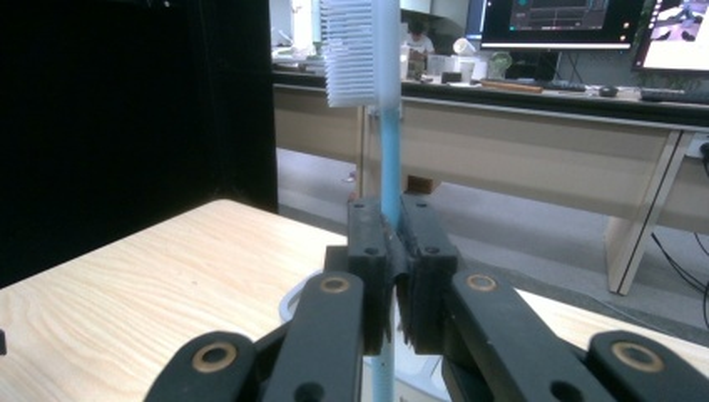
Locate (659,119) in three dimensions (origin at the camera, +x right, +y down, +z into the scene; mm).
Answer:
(681, -180, 803)

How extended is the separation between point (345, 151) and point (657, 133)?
1.188 meters

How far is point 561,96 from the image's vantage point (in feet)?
2.875

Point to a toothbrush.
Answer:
(385,109)

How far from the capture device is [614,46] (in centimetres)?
138.8

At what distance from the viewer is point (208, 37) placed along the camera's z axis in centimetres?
131.9

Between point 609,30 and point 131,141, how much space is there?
1.811 m

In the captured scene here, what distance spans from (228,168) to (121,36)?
1.925 ft

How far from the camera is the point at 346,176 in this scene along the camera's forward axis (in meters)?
2.492

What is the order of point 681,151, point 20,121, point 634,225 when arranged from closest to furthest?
point 20,121, point 681,151, point 634,225

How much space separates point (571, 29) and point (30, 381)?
5.952 ft

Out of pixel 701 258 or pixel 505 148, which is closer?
pixel 505 148

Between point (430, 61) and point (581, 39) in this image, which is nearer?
point (581, 39)

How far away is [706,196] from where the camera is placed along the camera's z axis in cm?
113.7

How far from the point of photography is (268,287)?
45.1 centimetres

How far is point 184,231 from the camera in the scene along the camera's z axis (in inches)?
22.49

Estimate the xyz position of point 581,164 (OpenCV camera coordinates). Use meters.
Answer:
(0.808, -0.127, 1.285)

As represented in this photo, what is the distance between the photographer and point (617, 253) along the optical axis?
1.396 meters
